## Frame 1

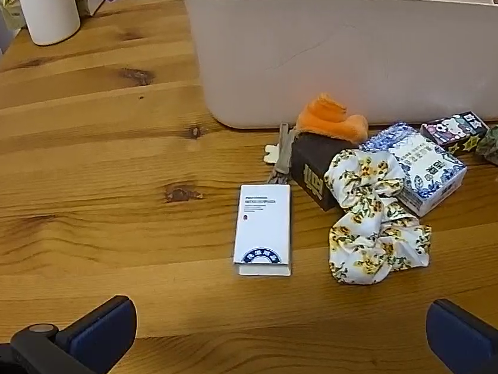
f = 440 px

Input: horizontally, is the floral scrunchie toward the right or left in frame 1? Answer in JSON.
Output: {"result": "right"}
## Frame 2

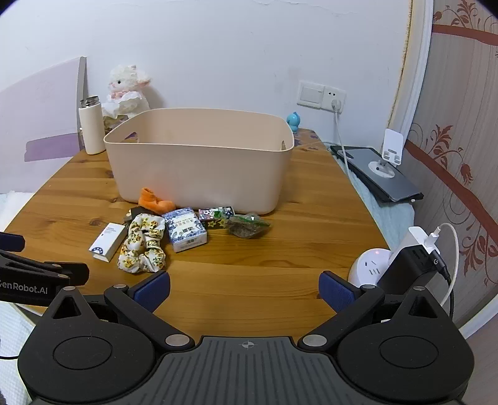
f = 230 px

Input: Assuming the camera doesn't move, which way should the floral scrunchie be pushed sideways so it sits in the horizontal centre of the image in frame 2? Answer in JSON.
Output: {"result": "right"}
